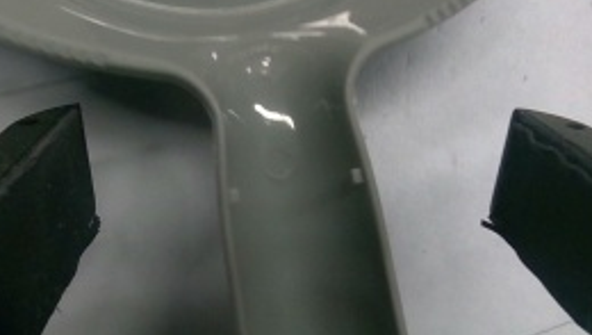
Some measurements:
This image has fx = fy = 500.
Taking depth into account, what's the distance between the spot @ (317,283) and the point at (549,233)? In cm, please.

4.1

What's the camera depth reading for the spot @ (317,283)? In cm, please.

9.1

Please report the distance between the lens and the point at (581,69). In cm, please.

14.3

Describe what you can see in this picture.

A shiny grey-green object with a wide rounded part at the top and a long section with raised edges running down lies on a pale surface, between two dark gripper fingers.

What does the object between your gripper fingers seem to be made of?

It seems to be made of smooth, glossy plastic or a similar shiny material.

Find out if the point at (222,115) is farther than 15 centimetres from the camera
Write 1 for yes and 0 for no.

0

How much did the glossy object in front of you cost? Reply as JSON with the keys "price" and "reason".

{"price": null, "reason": "I can't tell what it cost from a photo."}

